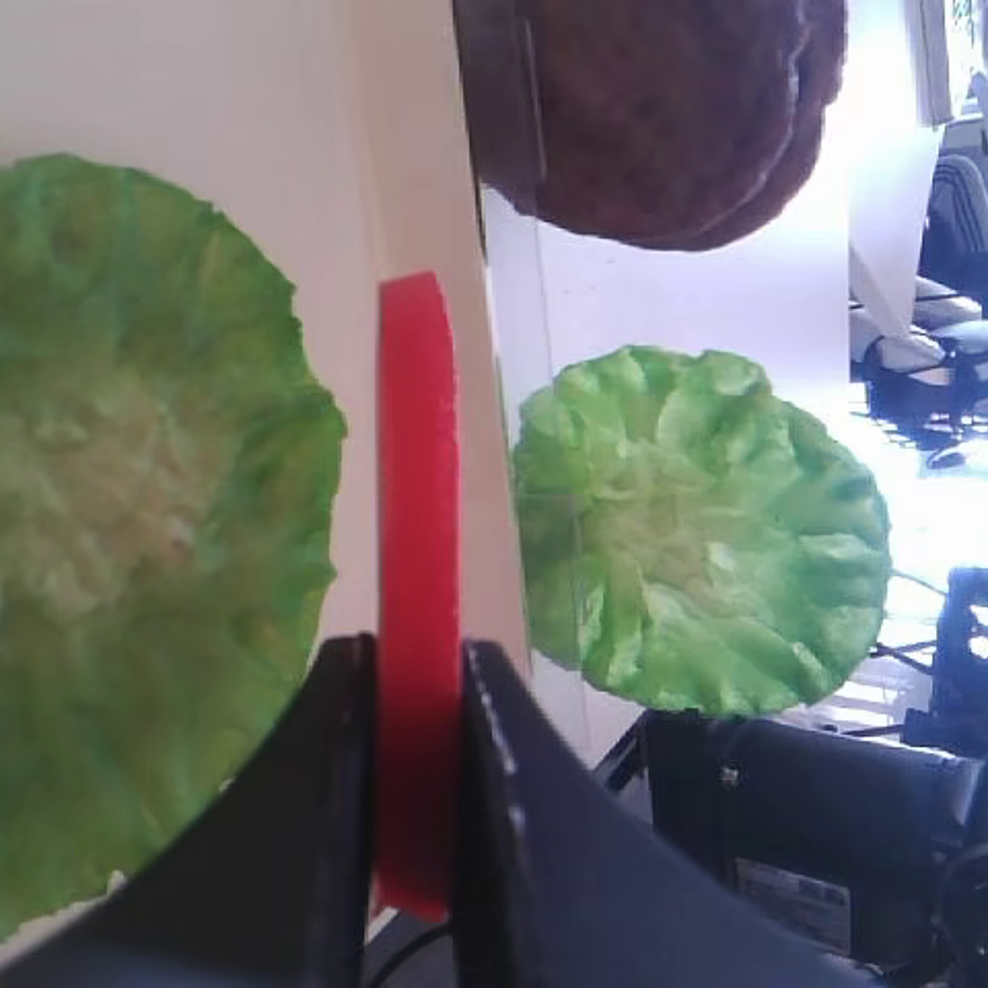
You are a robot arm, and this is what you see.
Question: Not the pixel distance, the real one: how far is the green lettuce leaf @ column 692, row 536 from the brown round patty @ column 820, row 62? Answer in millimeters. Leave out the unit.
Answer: 133

